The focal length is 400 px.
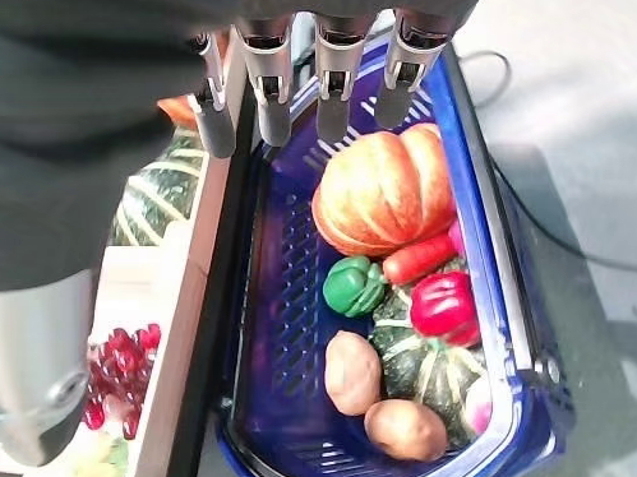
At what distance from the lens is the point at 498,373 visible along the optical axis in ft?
0.79

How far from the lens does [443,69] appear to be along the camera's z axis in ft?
1.13

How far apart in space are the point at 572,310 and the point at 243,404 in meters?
0.42

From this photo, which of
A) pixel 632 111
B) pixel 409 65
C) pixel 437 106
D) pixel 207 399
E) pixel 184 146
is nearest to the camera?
pixel 409 65

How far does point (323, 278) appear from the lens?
1.817ft

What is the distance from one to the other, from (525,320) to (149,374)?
34.1cm

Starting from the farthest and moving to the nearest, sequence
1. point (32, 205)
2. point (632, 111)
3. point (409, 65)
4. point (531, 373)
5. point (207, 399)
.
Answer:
point (632, 111) → point (207, 399) → point (531, 373) → point (409, 65) → point (32, 205)

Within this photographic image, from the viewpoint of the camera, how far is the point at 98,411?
1.402 feet

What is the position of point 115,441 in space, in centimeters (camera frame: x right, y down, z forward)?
(-21.2, 21.3, 41.8)

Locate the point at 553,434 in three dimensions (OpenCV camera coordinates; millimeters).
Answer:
(136, 114, 243)

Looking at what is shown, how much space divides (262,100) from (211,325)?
319 mm

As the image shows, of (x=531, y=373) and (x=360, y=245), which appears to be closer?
(x=531, y=373)

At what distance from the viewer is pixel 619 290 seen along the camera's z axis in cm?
51.1

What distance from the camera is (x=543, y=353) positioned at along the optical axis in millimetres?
231

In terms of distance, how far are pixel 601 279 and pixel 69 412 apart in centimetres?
60.4

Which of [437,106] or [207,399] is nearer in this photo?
[437,106]

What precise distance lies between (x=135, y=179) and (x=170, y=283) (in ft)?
0.48

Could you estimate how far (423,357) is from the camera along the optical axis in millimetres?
468

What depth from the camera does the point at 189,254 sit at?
15.91 inches

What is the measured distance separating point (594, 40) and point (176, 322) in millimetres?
749

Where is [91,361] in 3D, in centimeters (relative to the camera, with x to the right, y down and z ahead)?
(-24.1, 13.1, 42.4)

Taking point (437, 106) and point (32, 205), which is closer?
point (32, 205)

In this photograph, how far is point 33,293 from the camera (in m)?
0.06
